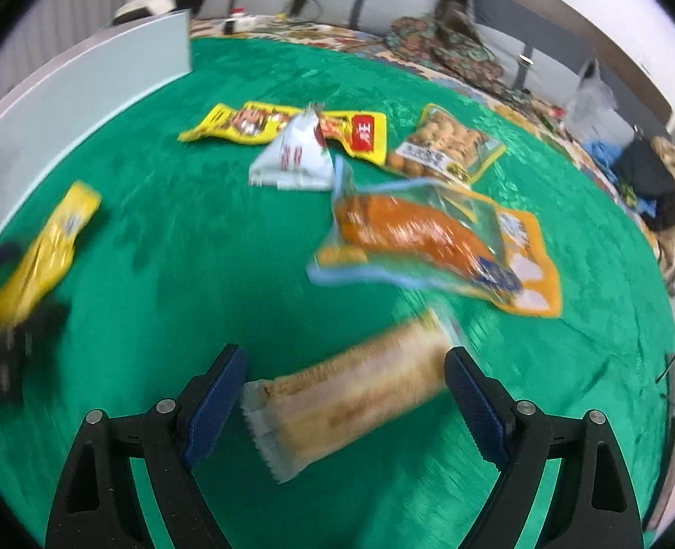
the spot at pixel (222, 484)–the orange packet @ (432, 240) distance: 0.164 metres.
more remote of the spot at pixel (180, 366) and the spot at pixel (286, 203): The spot at pixel (286, 203).
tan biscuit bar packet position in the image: (351, 391)
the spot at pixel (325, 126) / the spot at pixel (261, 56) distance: 0.269 metres.
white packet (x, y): (297, 158)
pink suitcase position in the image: No pink suitcase in view.
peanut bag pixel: (446, 146)
